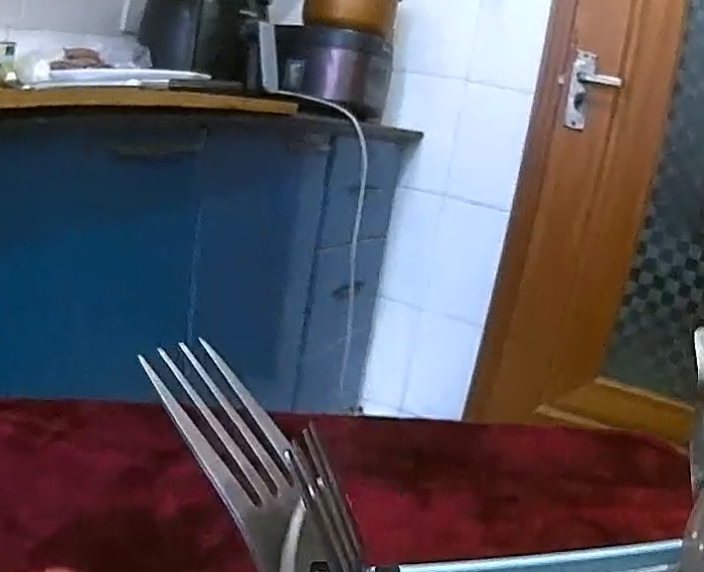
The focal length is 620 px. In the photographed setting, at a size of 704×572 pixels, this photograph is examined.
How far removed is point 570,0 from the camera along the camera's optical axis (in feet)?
4.009

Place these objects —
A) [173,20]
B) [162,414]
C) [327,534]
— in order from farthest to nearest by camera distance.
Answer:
[173,20]
[162,414]
[327,534]

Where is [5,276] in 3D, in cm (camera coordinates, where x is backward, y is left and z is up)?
(-58.1, 35.9, 2.5)

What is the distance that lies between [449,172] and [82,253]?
100.7 cm

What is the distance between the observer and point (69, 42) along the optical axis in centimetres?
109.6

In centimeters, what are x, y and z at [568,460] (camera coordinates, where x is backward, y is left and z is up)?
(-41.1, -15.5, -12.0)

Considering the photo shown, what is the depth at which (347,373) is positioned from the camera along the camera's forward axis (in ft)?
5.135

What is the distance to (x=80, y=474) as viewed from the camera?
1.006ft

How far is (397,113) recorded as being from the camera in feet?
4.983

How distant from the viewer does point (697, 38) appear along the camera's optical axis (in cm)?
113.5

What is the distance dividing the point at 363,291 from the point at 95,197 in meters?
0.910

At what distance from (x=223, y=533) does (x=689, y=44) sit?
1.348m

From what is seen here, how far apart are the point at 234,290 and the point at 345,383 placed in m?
0.642

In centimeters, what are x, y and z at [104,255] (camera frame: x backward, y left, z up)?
(-71.2, 29.7, 4.6)

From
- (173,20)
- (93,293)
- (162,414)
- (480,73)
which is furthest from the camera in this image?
(480,73)

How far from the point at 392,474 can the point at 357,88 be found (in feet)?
3.671

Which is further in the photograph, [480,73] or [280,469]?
[480,73]

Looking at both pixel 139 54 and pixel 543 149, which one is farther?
pixel 543 149

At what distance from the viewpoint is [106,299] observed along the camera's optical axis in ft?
2.398

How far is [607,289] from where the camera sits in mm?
1310

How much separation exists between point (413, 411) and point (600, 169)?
80.5 cm

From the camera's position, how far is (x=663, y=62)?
1168 mm

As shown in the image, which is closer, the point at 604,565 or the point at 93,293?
the point at 604,565
